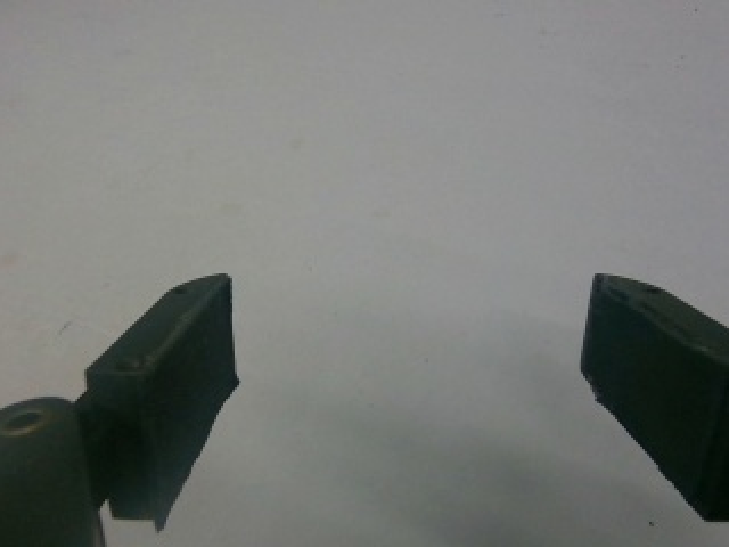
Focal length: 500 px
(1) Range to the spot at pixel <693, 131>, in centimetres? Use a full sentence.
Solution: The spot at pixel <693, 131> lies at roughly 19 centimetres from the camera.
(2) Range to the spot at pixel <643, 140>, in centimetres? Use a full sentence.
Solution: The spot at pixel <643, 140> lies at roughly 19 centimetres from the camera.
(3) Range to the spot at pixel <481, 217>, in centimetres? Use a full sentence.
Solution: The spot at pixel <481, 217> lies at roughly 18 centimetres from the camera.
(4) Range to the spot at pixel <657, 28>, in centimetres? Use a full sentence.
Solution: The spot at pixel <657, 28> lies at roughly 24 centimetres from the camera.
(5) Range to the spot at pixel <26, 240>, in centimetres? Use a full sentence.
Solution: The spot at pixel <26, 240> lies at roughly 20 centimetres from the camera.
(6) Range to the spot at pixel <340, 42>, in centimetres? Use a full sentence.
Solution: The spot at pixel <340, 42> lies at roughly 27 centimetres from the camera.
